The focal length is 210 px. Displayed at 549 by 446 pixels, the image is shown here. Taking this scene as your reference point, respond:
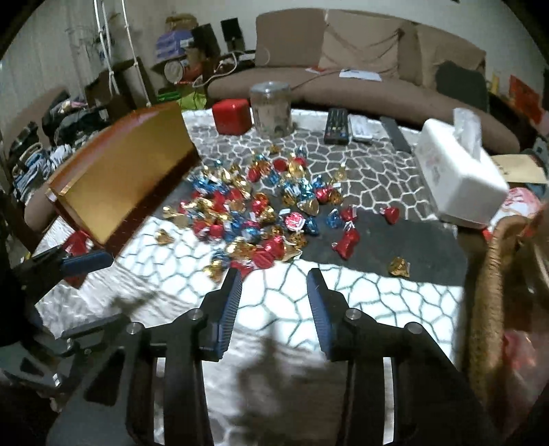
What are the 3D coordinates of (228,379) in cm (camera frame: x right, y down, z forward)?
(-4.0, 14.2, 14.8)

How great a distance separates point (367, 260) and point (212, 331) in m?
0.19

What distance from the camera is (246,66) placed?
126.9 centimetres

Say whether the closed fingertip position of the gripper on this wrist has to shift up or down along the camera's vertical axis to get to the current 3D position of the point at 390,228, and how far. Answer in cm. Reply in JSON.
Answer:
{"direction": "up", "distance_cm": 2.8}

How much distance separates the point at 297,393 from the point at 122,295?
23.4 centimetres

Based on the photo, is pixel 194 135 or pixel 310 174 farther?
pixel 194 135

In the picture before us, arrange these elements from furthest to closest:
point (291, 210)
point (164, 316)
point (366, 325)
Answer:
point (291, 210)
point (164, 316)
point (366, 325)

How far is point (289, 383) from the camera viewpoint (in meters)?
0.14

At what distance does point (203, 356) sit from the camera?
0.07 metres

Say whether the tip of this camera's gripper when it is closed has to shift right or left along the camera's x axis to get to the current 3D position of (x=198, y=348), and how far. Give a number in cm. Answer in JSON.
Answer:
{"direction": "left", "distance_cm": 2.9}

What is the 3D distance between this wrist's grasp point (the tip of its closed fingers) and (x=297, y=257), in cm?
10.2

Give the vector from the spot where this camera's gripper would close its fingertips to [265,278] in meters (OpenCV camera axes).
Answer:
(-0.009, 0.024, 0.088)

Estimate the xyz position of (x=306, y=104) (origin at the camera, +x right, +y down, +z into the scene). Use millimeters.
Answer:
(164, -569, 916)

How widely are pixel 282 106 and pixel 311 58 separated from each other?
3.844 feet

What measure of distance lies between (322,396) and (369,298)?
0.347 feet

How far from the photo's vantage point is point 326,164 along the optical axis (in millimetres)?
343

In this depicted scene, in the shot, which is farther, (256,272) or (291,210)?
(291,210)

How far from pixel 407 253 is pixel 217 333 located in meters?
0.23

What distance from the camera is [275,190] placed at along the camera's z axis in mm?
310

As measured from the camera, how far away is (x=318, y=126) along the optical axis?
45.0 centimetres

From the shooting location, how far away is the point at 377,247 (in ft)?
0.74

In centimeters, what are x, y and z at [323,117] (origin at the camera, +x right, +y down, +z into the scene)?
(12.8, -26.5, 48.6)

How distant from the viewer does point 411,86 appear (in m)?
0.80

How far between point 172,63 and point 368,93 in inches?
64.38

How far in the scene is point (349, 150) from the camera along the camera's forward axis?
1.209 feet

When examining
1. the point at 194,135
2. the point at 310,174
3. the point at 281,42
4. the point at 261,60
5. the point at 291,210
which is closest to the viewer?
the point at 291,210

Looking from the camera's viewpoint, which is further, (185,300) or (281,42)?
(281,42)
